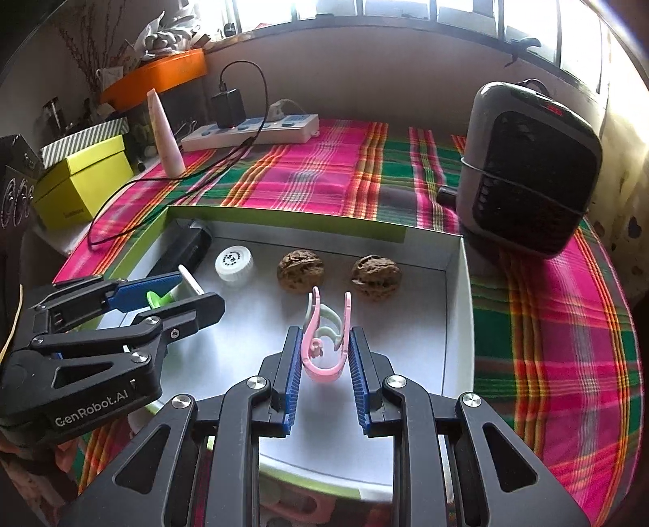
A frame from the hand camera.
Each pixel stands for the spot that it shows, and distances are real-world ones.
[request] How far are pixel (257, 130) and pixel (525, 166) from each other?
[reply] about 13.6 inches
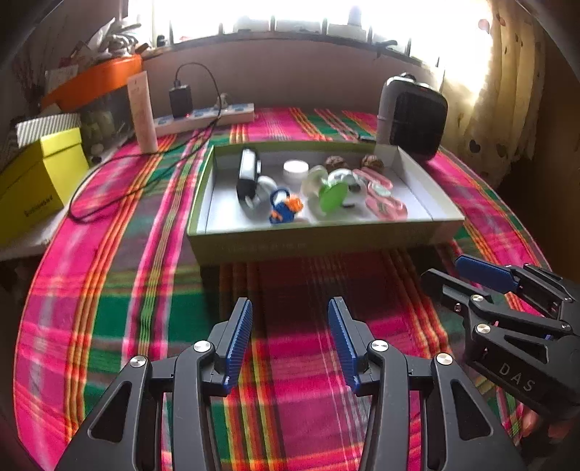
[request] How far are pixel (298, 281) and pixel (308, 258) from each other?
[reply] about 0.9 inches
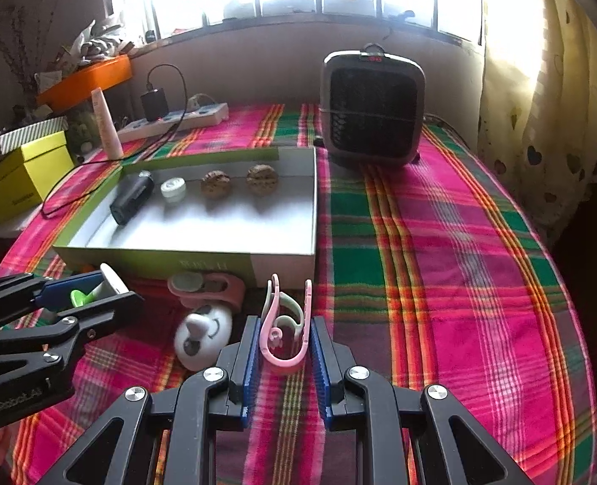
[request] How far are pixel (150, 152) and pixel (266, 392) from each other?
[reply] about 16.3 inches
